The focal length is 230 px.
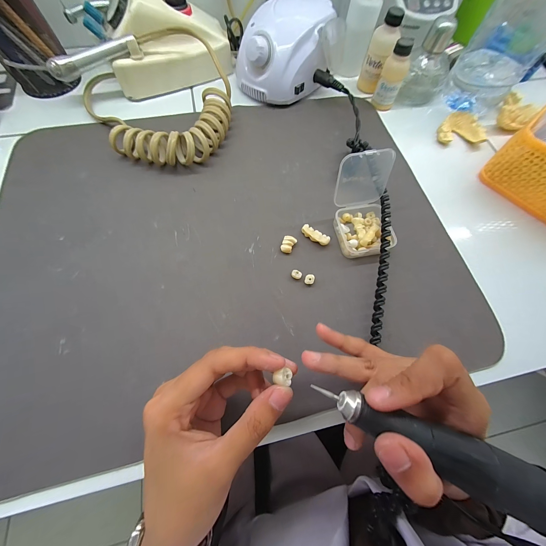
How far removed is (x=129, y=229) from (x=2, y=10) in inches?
10.89

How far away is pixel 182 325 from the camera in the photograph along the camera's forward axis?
0.725 feet

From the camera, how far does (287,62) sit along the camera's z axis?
300mm

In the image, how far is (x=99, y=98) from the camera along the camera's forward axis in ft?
1.077

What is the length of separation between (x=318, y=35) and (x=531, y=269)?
0.408m

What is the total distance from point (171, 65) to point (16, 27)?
0.546 ft

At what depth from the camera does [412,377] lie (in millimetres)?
120

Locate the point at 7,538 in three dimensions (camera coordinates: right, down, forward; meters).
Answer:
(-0.800, 0.800, 0.703)

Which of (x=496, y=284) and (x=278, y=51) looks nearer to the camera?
(x=278, y=51)

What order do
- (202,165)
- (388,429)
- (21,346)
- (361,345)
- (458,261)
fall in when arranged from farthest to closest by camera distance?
1. (202,165)
2. (458,261)
3. (21,346)
4. (361,345)
5. (388,429)

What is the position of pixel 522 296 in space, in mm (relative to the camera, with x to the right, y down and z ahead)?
(344, 32, 322)

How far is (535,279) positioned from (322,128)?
1.129ft

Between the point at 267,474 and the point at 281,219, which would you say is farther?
the point at 267,474

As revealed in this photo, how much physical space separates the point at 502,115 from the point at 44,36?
0.615 metres

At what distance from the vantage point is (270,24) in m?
0.292

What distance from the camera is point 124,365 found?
20.5cm

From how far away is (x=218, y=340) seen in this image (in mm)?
216

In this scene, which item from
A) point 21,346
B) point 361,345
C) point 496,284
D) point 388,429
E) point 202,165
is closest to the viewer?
point 388,429

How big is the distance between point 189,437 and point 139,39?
0.433 meters

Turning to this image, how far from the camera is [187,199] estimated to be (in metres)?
0.274

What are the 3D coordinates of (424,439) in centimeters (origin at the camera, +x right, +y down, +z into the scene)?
(7.7, 8.4, 11.8)

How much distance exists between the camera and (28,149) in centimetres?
28.9

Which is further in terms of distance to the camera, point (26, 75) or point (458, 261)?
point (26, 75)
